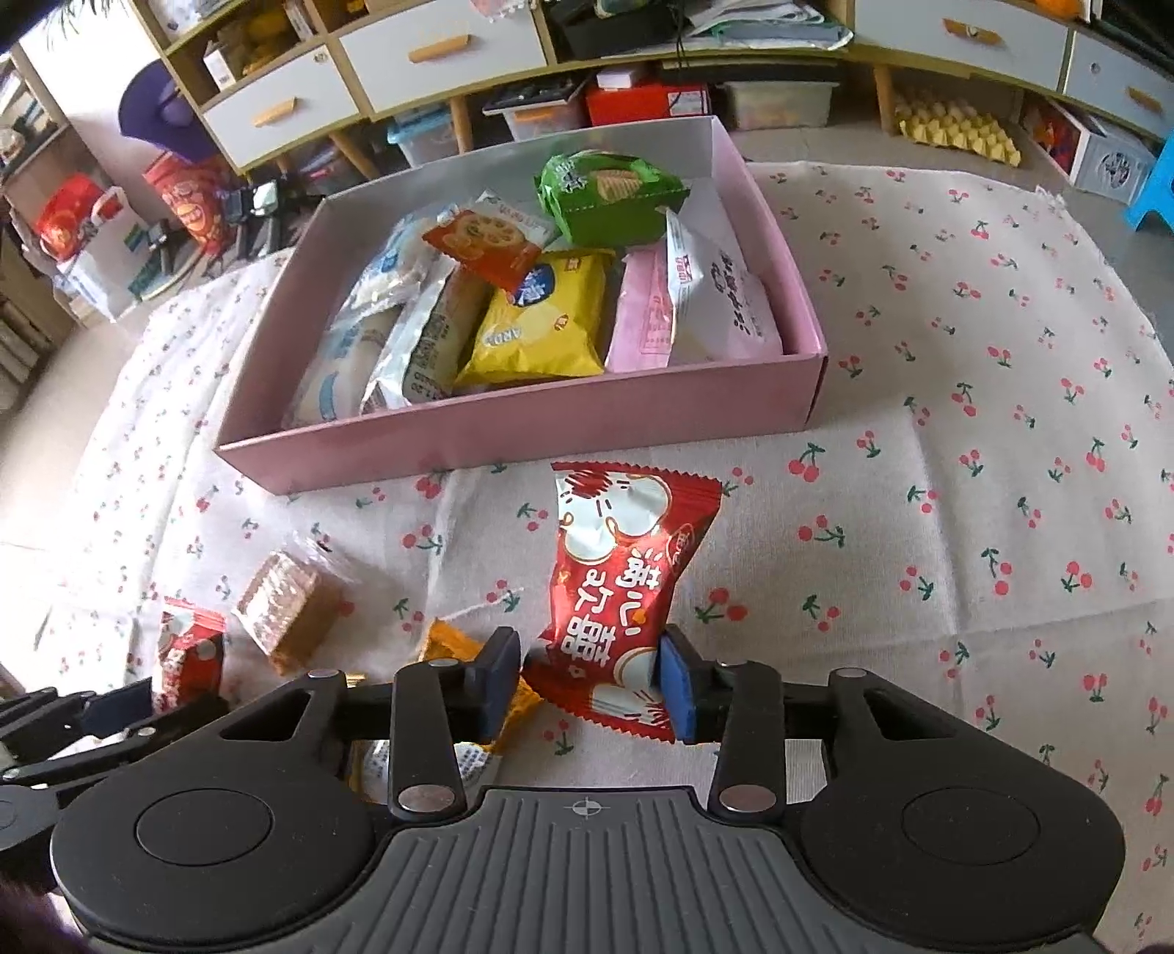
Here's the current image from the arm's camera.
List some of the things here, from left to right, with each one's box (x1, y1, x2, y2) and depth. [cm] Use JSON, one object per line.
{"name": "pink cardboard box", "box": [217, 117, 827, 494], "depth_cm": 19.3}
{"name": "clear wrapped brown snack", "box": [235, 542, 347, 675], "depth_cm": 18.8}
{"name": "white snack packet", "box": [283, 305, 401, 429], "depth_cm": 22.8}
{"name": "clear plastic container", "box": [299, 144, 364, 196], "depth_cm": 97.3}
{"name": "white snack packet", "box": [340, 205, 440, 318], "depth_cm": 23.3}
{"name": "white snack packet", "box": [363, 256, 492, 412], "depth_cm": 21.4}
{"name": "clear plastic container", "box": [387, 106, 459, 168], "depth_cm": 91.7}
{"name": "yellow snack packet", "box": [417, 619, 542, 752], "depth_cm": 18.6}
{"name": "orange snack packet", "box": [423, 192, 555, 294], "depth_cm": 22.8}
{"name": "yellow snack packet", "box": [454, 250, 613, 388], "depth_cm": 21.0}
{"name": "clear plastic container", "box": [503, 96, 588, 142], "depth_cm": 88.0}
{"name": "green snack packet", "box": [536, 150, 689, 247], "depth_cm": 19.9}
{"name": "red box", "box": [586, 82, 712, 126], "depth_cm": 79.6}
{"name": "pink snack packet", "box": [605, 239, 674, 373], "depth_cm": 20.2}
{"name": "white snack packet", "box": [666, 211, 784, 365], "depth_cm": 18.6}
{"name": "clear plastic container", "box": [725, 81, 839, 130], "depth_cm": 79.6}
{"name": "yellow egg carton", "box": [894, 94, 1022, 167], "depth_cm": 74.6}

